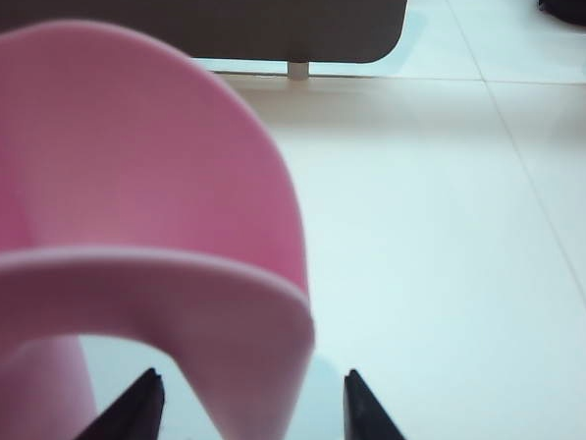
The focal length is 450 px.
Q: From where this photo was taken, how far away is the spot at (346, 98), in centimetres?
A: roughly 45.7 cm
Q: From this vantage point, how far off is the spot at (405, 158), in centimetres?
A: roughly 38.9 cm
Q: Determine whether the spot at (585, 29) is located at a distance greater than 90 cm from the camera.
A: no
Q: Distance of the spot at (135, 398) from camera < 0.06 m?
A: no
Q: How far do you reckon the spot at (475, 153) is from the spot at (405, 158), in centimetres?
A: roughly 6.3 cm
